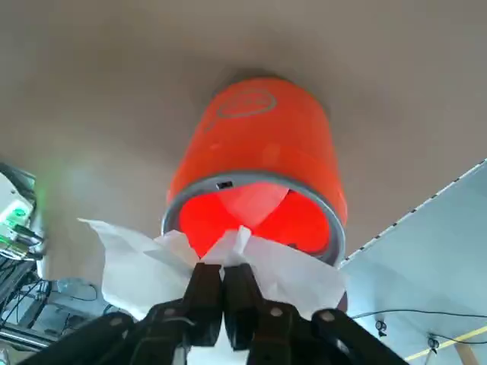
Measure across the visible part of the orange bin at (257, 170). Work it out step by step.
Physical size: about 14.1 cm
Edge pixels: (181, 163), (338, 173)
Apparent size = sqrt((338 - 181)^2 + (173 - 163)^2) = 157 px
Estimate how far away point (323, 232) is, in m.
0.276
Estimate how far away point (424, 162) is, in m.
0.424
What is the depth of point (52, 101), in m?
0.421
